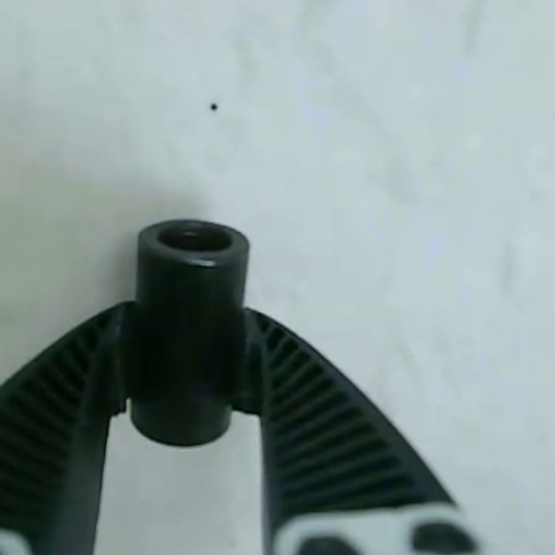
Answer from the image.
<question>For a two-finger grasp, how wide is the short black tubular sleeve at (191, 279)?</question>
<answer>Looks like 0.8 in.</answer>
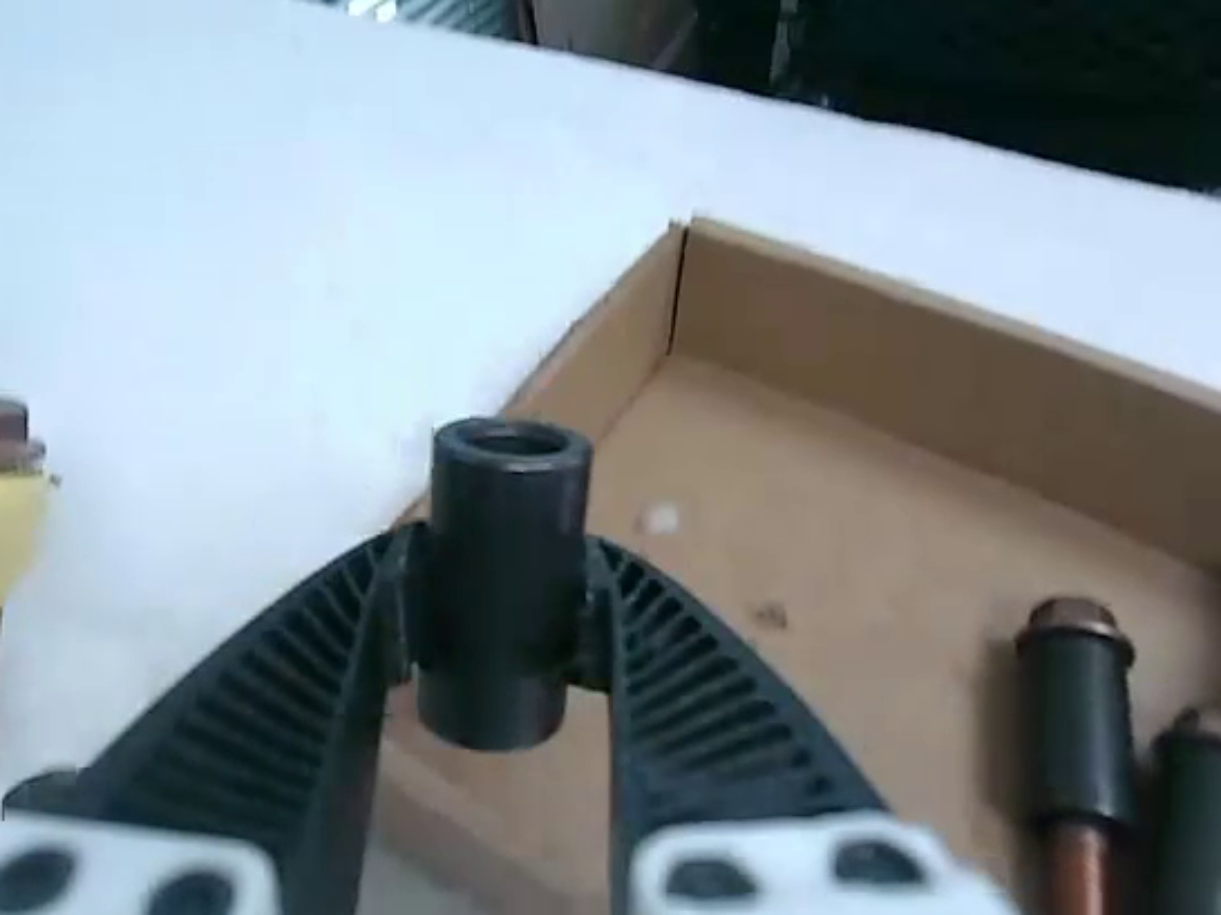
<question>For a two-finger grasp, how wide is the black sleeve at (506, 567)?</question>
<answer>Looks like 0.8 in.</answer>
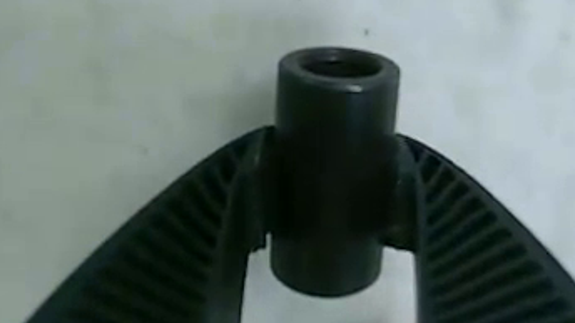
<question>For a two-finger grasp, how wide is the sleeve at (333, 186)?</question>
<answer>Looks like 0.8 in.</answer>
